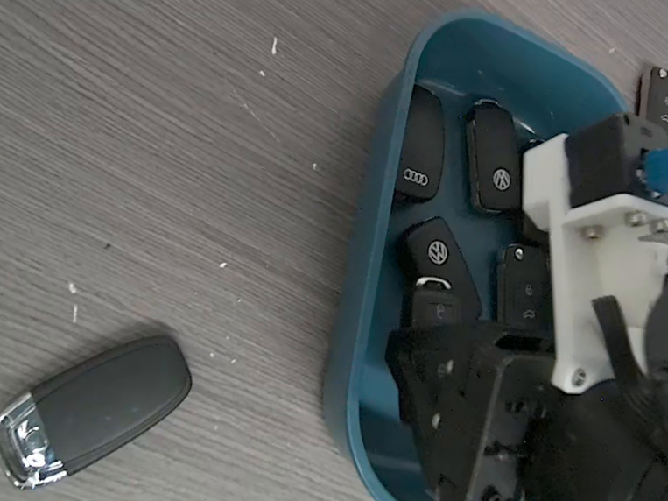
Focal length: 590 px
Q: When you look at this picture and think about how far things are from the camera, which would you say is nearer, pixel (544, 95) or pixel (228, 490)?
A: Comparing pixel (544, 95) and pixel (228, 490), the smaller distance from the camera belongs to pixel (228, 490).
Q: When you look at this picture and think about how far things are from the camera, which would you say is nearer, pixel (551, 182) or the loose key at (97, 412)?
A: Comparing pixel (551, 182) and the loose key at (97, 412), the smaller distance from the camera belongs to pixel (551, 182).
Q: When you look at this picture and think about how far things are from the camera, which would you say is nearer, pixel (427, 394) or pixel (308, 258)?
A: Comparing pixel (427, 394) and pixel (308, 258), the smaller distance from the camera belongs to pixel (427, 394).
Q: From the camera, how far is the box at (357, 285)?
A: The depth of the box at (357, 285) is 278 mm.
Q: Pixel (49, 377): more than 200 mm from the lens or not?
A: Yes.
Q: Find the depth of pixel (207, 358).
A: Pixel (207, 358) appears at a camera distance of 296 mm.
